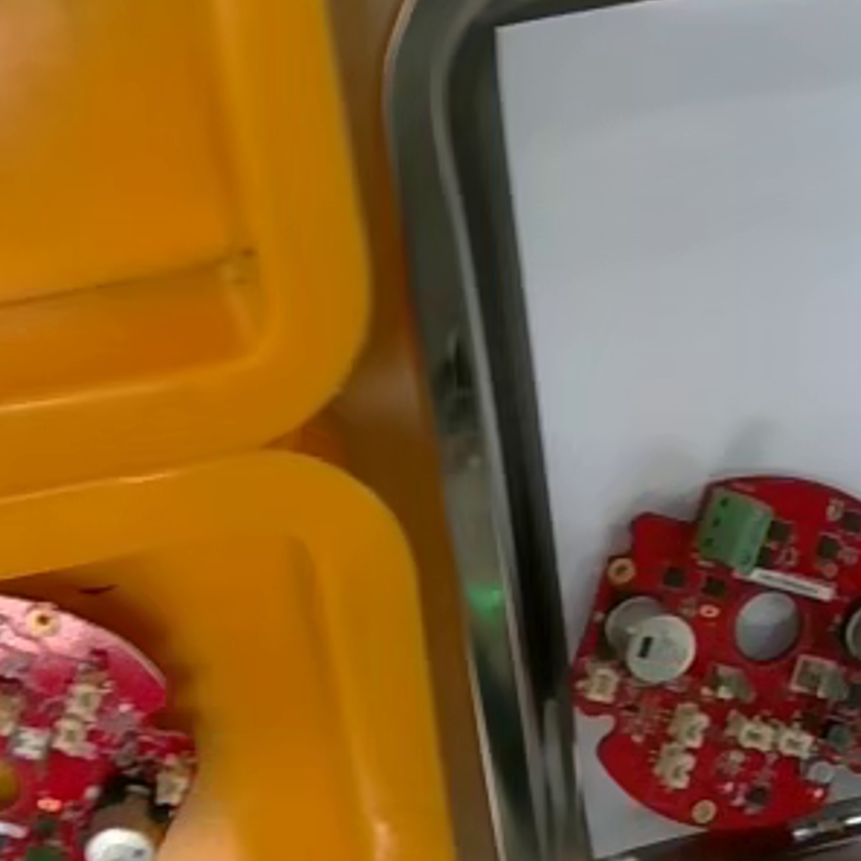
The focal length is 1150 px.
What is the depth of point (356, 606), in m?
0.200
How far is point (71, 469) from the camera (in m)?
0.186
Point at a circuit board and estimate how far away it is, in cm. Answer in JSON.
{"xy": [676, 670], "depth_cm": 25.8}
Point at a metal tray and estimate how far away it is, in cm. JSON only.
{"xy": [440, 97], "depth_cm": 21.4}
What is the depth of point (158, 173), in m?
0.236
